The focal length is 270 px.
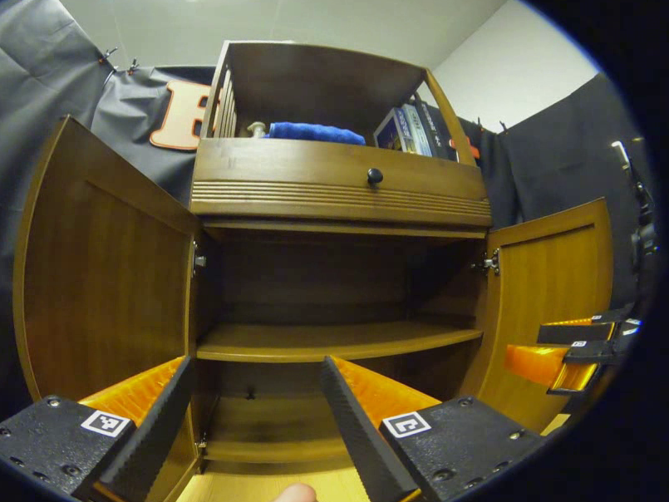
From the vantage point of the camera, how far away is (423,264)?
662mm

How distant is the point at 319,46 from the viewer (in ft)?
1.550

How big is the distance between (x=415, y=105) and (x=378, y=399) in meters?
0.749

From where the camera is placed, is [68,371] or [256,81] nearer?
[68,371]

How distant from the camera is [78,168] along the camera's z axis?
0.091 metres

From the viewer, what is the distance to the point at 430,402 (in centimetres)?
9.3

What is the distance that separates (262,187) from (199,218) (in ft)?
0.323

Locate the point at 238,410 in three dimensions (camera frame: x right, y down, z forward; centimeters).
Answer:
(-21.4, 49.0, 55.6)

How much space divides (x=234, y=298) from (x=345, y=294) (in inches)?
11.31

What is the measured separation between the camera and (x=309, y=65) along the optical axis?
536 mm

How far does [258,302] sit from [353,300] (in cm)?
25.0

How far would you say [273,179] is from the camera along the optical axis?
34.9 centimetres

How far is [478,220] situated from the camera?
435mm

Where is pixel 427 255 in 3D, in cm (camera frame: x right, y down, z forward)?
(23.7, 1.5, 64.3)

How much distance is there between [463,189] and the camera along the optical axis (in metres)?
0.441

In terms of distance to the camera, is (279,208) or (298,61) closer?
(279,208)

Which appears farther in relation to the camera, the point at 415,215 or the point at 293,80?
the point at 293,80

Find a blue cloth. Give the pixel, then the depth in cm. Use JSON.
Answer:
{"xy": [315, 133], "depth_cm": 40.6}
